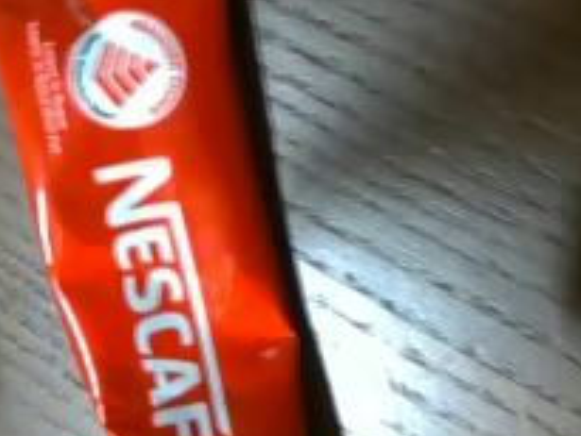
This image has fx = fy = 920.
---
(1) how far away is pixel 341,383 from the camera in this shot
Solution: 130 mm
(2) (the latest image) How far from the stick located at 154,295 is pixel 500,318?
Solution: 43 mm
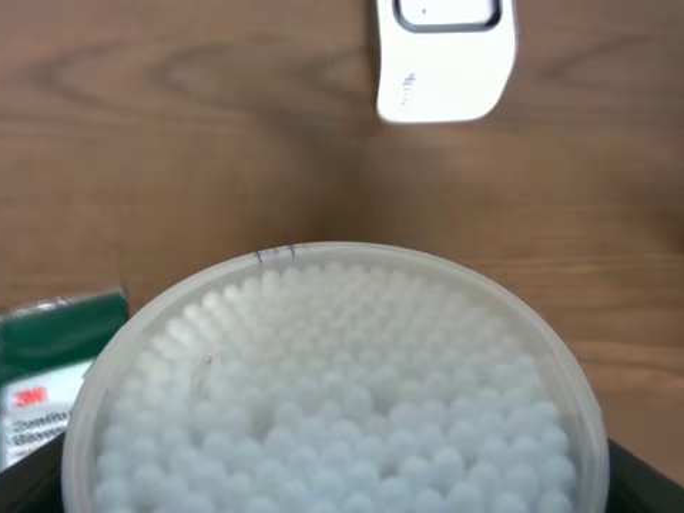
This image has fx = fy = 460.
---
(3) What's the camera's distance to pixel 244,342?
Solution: 81 mm
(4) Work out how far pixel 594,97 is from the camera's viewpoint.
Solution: 368 mm
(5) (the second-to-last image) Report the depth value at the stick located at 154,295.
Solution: 118 mm
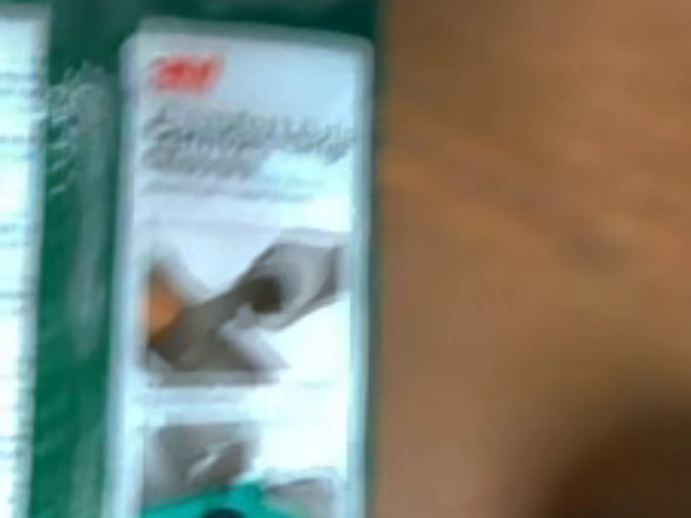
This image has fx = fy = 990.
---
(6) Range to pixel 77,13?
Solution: 247 mm
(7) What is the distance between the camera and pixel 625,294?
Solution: 290 mm
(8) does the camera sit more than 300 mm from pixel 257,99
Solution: No
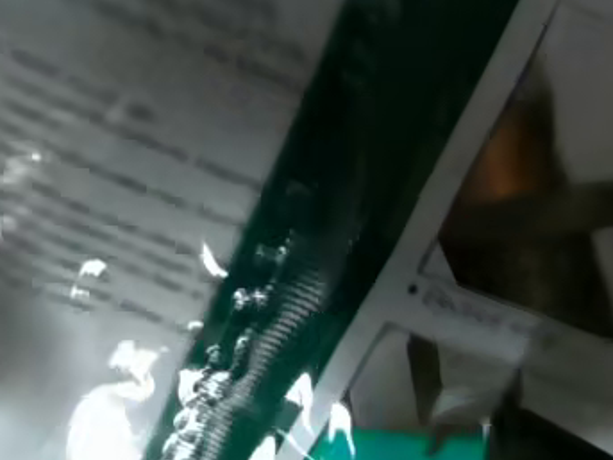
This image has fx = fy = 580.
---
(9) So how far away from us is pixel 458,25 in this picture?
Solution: 78 mm
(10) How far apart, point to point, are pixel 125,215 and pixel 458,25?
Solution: 53 mm
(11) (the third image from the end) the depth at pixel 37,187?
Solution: 301 mm
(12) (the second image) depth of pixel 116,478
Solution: 64 mm
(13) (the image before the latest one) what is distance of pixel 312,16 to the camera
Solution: 264 mm
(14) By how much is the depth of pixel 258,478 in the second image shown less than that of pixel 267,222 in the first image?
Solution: 57 mm
